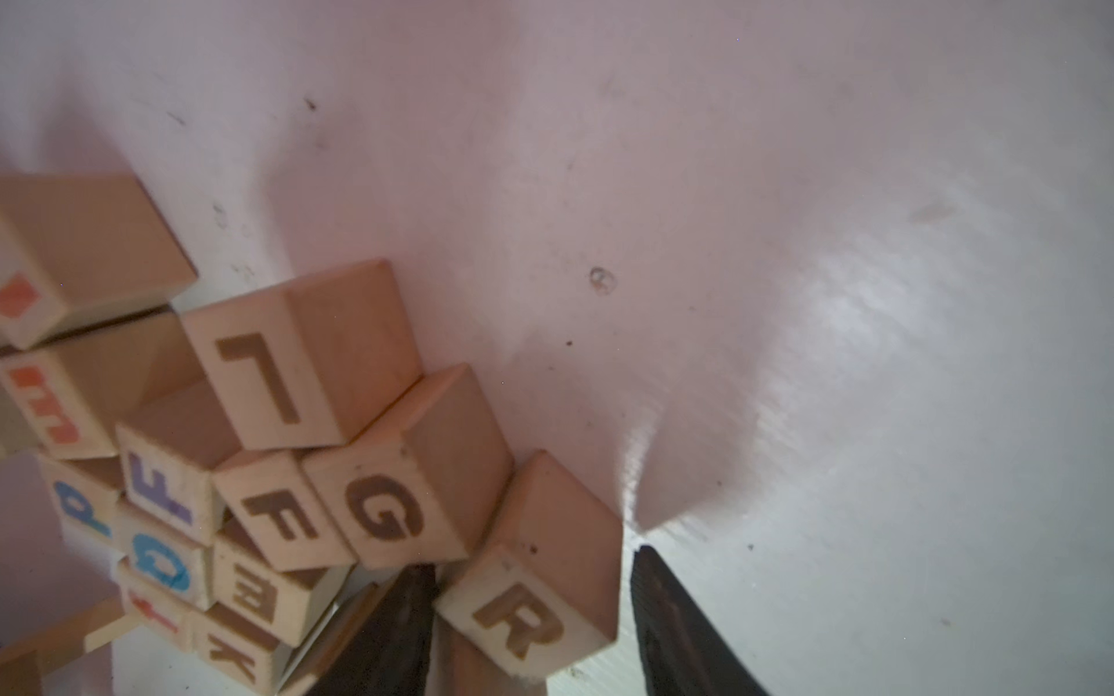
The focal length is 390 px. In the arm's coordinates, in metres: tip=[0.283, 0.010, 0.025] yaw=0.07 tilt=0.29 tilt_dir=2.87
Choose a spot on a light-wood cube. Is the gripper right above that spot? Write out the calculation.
Light-wood cube: pixel (412, 486)
Spot straight below the gripper: (543, 569)
Error right in the picture ≈ -0.023 m
Error up in the picture ≈ 0.030 m
Picture right, in the arm's axes = (cos(yaw), sin(yaw)) = (cos(0.07), sin(0.07)) = (0.998, 0.070)
Picture up, in the arm's axes = (-sin(yaw), cos(yaw)) = (-0.070, 0.998)
Move = error right * picture right + error up * picture up = -0.023 * (0.998, 0.070) + 0.030 * (-0.070, 0.998) = (-0.025, 0.028) m
Target = tip + move = (0.283, 0.010) + (-0.025, 0.028) = (0.258, 0.038) m
Length of the move = sqrt((-0.025)^2 + 0.028^2) = 0.038 m
Lined up (within 0.02 m)? 0.038 >= 0.02, so no
